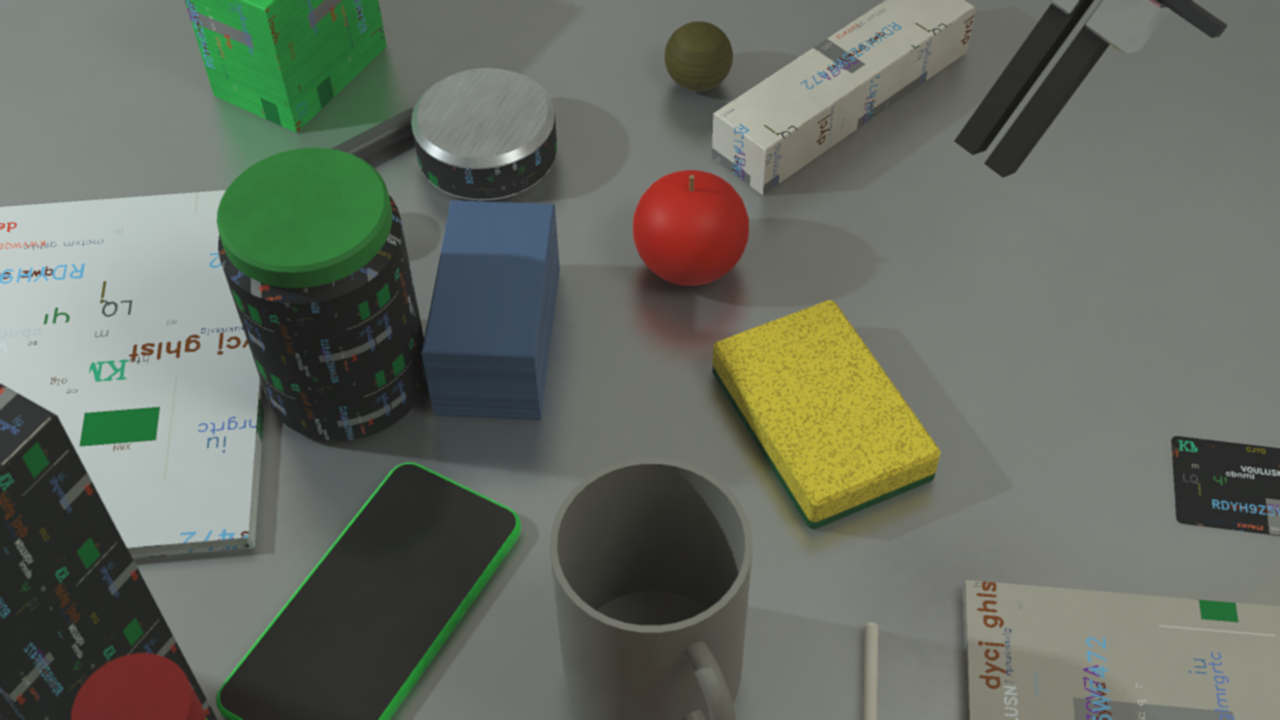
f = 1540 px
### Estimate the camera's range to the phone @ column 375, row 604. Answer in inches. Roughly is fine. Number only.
29

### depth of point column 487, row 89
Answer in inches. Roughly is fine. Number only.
36

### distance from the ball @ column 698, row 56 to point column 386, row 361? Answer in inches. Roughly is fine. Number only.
12

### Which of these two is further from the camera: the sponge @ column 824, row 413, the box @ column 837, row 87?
box

